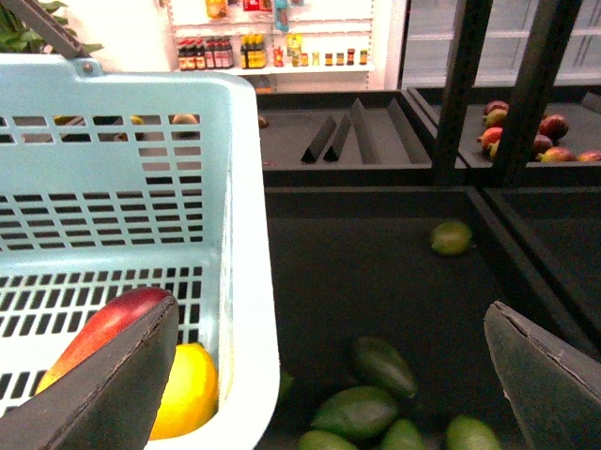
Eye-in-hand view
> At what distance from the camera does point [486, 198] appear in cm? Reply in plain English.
About 82.0 centimetres.
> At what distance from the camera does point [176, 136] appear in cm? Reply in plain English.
About 33.1 centimetres.
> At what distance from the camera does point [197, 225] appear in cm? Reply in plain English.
About 38.8 centimetres.
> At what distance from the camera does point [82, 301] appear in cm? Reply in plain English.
About 36.5 centimetres.
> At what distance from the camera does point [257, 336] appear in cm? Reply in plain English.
About 15.5 centimetres.
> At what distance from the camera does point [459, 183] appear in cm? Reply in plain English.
About 87.4 centimetres.
